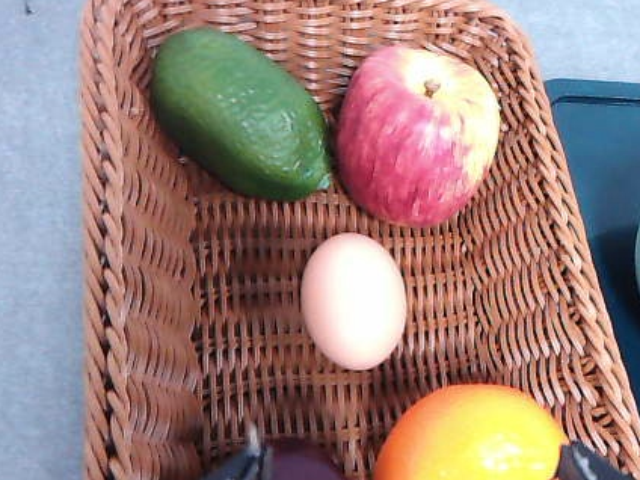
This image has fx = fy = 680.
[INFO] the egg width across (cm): 4.3
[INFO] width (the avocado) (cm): 5.3
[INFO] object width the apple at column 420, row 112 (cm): 6.8
